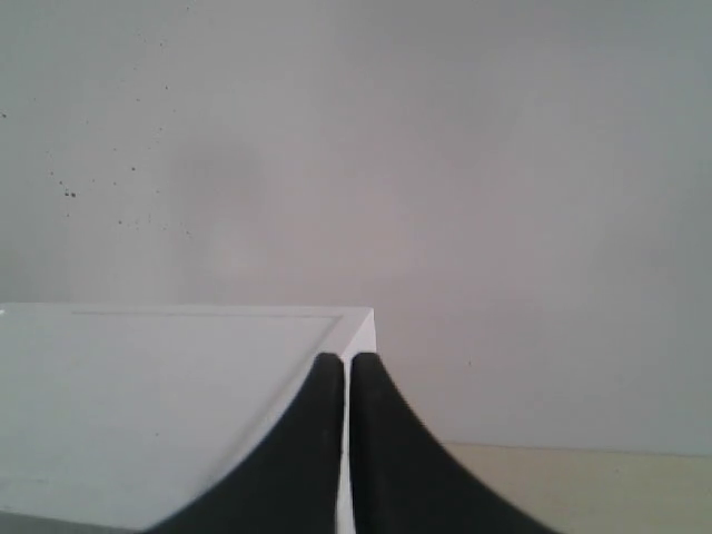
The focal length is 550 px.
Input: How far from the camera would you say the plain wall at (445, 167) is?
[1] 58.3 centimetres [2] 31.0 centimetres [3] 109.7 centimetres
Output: [1] 58.3 centimetres
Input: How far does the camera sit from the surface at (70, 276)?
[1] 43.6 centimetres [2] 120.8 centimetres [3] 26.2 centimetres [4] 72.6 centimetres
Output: [4] 72.6 centimetres
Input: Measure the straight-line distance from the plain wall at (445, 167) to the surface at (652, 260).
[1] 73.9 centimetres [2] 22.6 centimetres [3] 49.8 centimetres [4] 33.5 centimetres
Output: [2] 22.6 centimetres
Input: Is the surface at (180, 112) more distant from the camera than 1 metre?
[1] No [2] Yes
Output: [1] No
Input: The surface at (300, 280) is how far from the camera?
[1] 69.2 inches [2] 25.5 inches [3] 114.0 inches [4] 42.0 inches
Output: [2] 25.5 inches
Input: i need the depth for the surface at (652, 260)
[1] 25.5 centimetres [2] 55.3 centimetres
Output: [2] 55.3 centimetres
